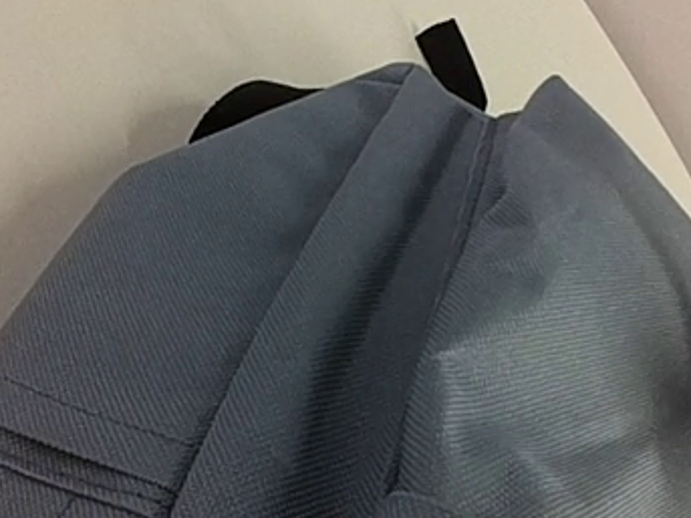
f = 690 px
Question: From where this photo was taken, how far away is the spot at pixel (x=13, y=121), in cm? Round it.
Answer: 22

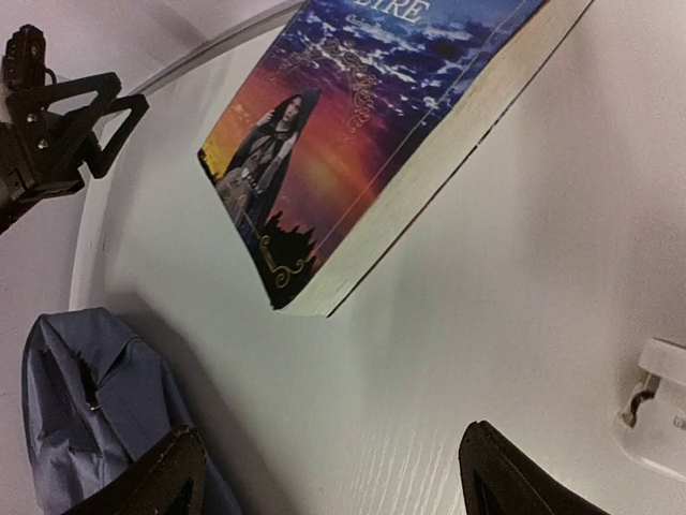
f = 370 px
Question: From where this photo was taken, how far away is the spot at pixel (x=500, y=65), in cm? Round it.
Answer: 12

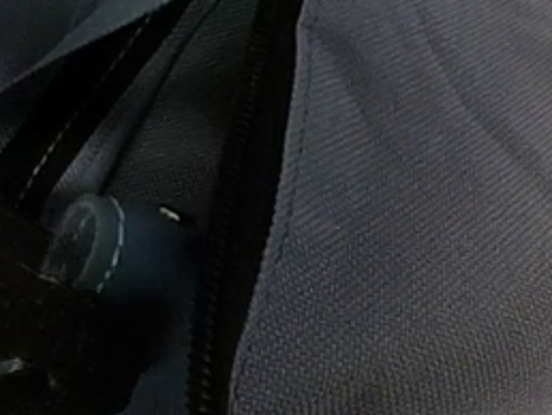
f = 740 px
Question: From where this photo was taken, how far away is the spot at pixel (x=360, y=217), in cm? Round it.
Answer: 12

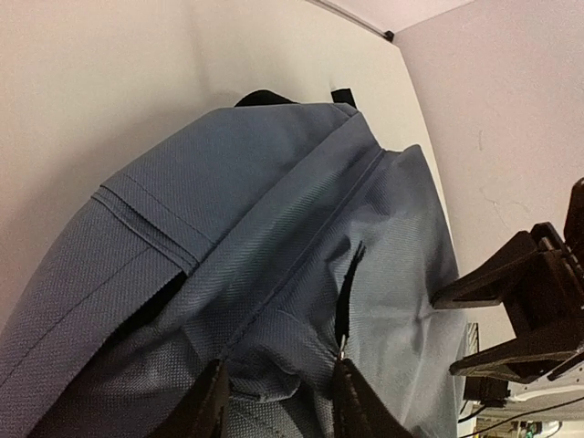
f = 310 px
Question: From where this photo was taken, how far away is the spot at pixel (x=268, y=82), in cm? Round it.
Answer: 29

